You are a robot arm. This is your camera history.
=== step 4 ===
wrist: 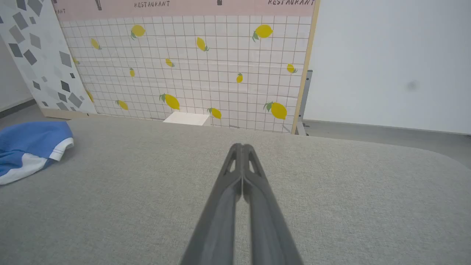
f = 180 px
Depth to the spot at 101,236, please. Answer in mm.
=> I'd say 222 millimetres.
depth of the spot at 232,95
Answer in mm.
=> Depth: 930 millimetres.
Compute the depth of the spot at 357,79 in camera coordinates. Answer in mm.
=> Somewhere near 939 millimetres.
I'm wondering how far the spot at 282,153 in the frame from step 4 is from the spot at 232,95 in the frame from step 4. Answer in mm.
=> approx 616 millimetres
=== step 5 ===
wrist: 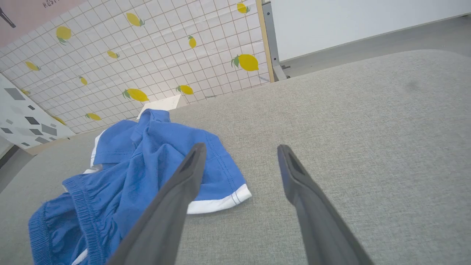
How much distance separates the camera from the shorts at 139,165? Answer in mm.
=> Roughly 224 millimetres from the viewpoint.
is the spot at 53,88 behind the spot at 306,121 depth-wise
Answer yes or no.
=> yes
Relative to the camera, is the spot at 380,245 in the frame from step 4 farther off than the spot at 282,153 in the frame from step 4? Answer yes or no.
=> no
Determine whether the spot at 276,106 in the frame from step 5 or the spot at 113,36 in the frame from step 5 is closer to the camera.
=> The spot at 276,106 in the frame from step 5, it seems.
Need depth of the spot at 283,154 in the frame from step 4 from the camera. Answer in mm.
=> I'd say 365 millimetres.
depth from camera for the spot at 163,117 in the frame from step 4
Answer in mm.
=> Around 1095 millimetres.
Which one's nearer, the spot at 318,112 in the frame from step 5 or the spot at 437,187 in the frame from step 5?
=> The spot at 437,187 in the frame from step 5 is closest.
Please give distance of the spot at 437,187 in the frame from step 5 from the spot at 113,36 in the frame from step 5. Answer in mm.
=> Roughly 1001 millimetres.
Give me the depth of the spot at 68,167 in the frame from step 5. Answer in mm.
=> Estimated at 365 millimetres.
